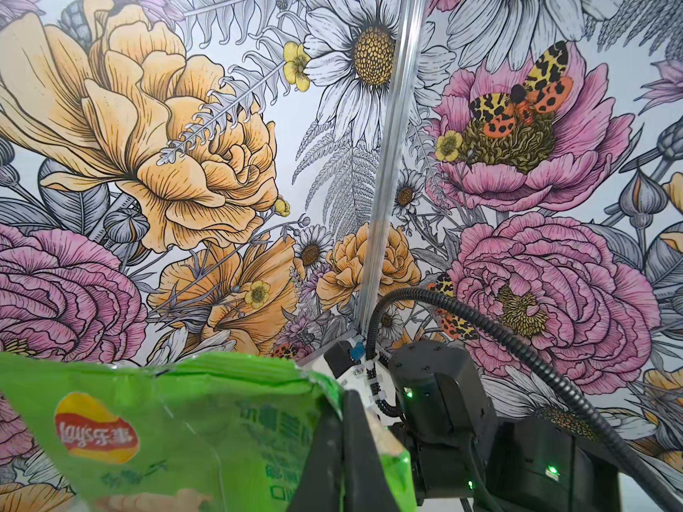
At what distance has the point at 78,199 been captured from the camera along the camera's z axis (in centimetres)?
36.7

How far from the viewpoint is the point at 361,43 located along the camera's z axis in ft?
1.756

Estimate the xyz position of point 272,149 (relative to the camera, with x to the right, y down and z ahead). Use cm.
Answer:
(-12.3, -17.9, 51.1)

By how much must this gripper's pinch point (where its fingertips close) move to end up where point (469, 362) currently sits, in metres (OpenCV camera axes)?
(0.106, 0.034, 0.145)

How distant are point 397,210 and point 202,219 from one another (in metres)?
0.456

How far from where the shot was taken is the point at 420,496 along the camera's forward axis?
0.860 feet

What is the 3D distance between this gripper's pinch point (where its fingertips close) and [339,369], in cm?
23.6

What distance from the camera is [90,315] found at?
42.8 cm

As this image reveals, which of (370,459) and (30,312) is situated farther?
(30,312)

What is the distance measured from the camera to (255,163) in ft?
1.641

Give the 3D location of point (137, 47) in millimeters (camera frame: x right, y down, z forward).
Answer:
(-249, -240, 345)

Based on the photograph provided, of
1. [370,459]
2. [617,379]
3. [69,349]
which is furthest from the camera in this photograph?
[617,379]

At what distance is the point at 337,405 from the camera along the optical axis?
86 mm

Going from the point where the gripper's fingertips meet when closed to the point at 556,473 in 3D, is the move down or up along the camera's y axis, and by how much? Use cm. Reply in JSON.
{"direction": "down", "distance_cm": 9.4}

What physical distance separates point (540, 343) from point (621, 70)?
43.1 centimetres

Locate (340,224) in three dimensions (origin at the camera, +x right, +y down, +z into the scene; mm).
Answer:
(-3, -74, 699)

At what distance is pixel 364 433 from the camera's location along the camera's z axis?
0.076m

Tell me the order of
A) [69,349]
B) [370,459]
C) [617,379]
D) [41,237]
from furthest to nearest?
[617,379] → [69,349] → [41,237] → [370,459]

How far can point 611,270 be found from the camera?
0.447 meters

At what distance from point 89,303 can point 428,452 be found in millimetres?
480

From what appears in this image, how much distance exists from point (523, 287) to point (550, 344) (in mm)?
108

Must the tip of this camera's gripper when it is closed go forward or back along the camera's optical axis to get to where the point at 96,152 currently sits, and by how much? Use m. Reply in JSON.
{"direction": "forward", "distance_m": 0.264}

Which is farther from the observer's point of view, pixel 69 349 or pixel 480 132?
pixel 480 132

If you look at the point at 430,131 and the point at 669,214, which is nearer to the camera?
the point at 669,214

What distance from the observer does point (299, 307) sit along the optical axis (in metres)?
0.723

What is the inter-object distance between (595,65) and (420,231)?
1.304ft

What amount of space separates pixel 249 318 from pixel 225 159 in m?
0.321
